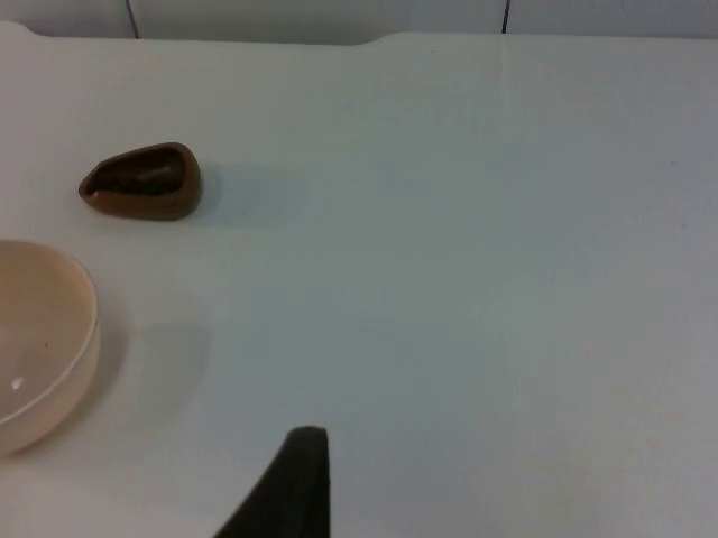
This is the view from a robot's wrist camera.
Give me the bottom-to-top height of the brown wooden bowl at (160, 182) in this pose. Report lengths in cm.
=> 3.1 cm
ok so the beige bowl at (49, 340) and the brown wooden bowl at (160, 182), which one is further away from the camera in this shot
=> the brown wooden bowl
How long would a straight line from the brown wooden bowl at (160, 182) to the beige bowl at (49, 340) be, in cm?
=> 15.5 cm
